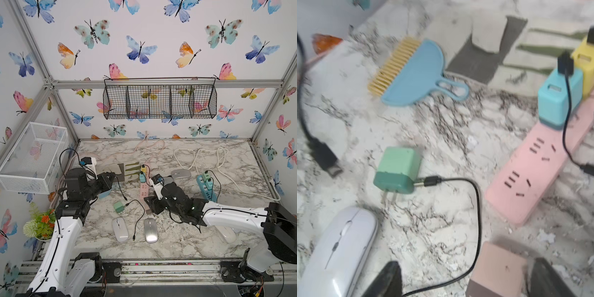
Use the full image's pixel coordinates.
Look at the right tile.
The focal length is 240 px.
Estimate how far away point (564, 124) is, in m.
0.233
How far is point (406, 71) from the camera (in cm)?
36.5
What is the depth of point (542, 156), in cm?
23.6
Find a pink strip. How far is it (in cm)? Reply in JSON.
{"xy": [534, 177], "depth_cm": 22.9}
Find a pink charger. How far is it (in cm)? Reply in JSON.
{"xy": [496, 278], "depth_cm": 19.9}
